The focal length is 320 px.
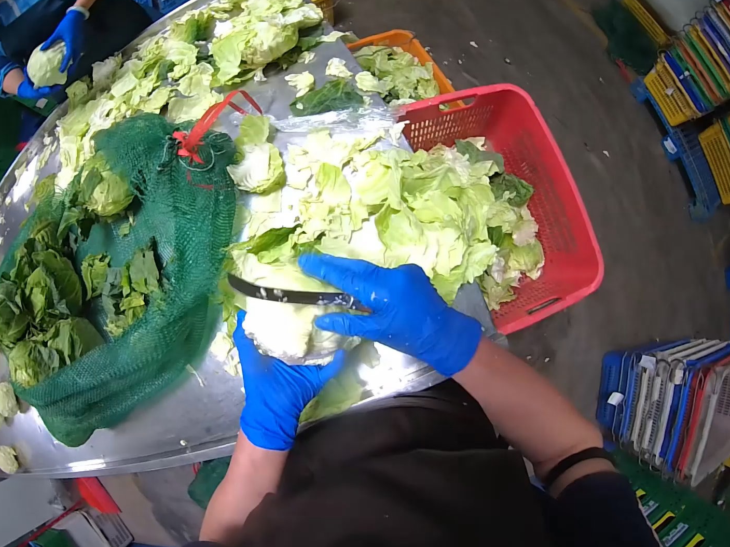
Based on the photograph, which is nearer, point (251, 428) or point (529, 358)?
point (251, 428)

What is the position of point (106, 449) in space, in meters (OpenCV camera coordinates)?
(-0.625, 0.426, 0.492)

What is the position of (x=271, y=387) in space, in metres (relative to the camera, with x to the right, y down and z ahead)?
(-0.101, 0.124, 0.324)

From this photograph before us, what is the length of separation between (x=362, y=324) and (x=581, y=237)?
794mm

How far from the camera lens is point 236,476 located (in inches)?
11.24

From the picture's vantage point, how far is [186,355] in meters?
0.471

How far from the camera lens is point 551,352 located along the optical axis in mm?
1390

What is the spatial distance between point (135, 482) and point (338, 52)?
2.247 meters

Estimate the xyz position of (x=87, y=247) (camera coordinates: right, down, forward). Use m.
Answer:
(-0.631, -0.066, 0.524)

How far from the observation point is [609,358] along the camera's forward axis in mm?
1365

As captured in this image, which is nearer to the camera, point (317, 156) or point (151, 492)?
point (317, 156)

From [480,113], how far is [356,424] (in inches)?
36.33

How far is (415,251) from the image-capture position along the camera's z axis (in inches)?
18.37

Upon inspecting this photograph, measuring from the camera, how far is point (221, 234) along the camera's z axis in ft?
1.530

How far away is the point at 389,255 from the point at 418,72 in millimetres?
1049

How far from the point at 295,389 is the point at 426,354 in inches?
5.98

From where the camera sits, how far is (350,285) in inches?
11.17

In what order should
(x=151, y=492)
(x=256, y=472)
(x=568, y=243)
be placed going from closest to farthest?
(x=256, y=472) → (x=568, y=243) → (x=151, y=492)

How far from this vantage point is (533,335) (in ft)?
4.680

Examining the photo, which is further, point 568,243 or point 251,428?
point 568,243

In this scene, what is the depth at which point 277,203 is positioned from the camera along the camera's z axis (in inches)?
20.60

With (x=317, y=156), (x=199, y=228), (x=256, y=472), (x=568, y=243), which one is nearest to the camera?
(x=256, y=472)

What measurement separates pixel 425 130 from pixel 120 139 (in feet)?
2.600
